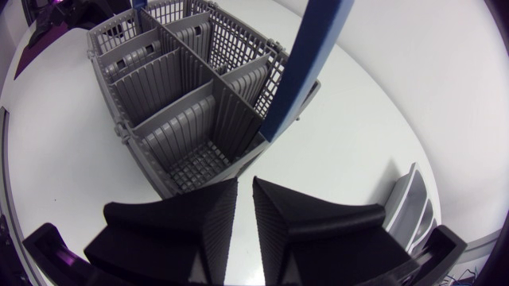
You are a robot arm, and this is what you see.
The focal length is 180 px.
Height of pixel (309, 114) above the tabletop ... 0.0 cm
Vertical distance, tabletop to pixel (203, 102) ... 7.8 cm
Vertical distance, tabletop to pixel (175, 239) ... 16.6 cm
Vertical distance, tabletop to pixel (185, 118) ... 7.6 cm
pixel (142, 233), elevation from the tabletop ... 16.3 cm
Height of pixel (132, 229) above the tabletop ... 16.2 cm
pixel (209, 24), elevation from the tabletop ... 8.4 cm
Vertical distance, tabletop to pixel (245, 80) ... 8.2 cm
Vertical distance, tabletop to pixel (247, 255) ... 0.0 cm
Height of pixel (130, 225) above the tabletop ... 16.3 cm
